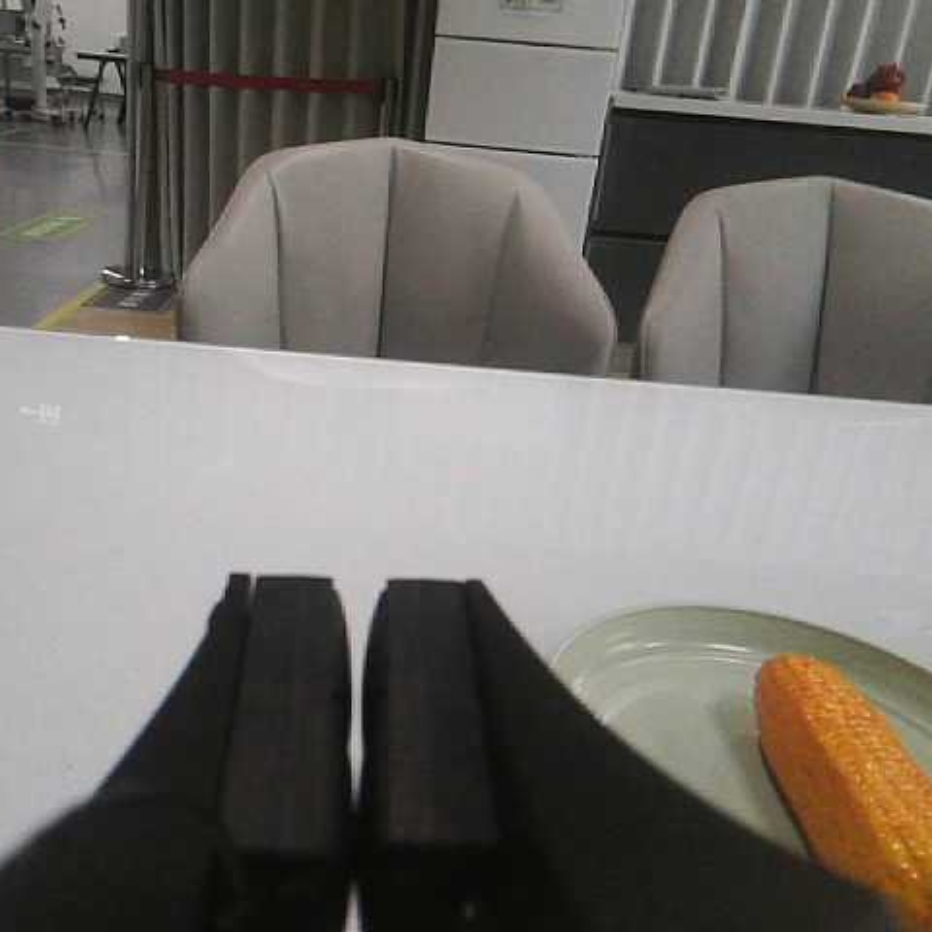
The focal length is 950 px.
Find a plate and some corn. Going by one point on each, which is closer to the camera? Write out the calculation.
Plate: pixel (665, 674), depth ≈ 43.0 cm
Corn: pixel (872, 814), depth ≈ 31.2 cm
Depths: 31.2 < 43.0
Closer to the camera: corn
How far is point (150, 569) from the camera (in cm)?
50.5
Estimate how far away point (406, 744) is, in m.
0.084
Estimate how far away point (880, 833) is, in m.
0.306
